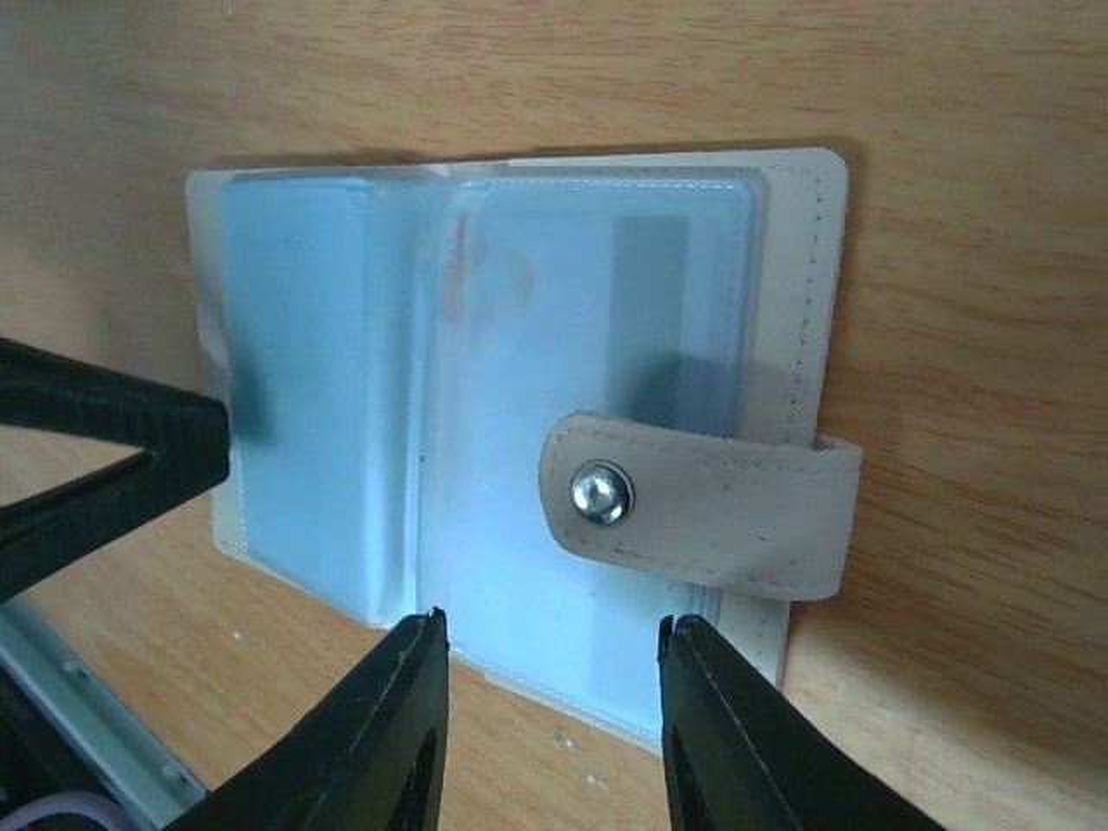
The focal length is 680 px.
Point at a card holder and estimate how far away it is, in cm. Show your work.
Pixel: (409, 321)
Endpoints: (515, 164), (533, 697)
Size in the image = √((533 - 515)² + (697 - 164)²) = 533 px
Physical size ≈ 10.3 cm
Distance = focal length × physical size / size in the image = 680 × 10.3 / 533 = 13.1 cm
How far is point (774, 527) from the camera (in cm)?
9.2
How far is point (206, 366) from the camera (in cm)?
18.2
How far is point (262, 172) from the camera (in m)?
0.165
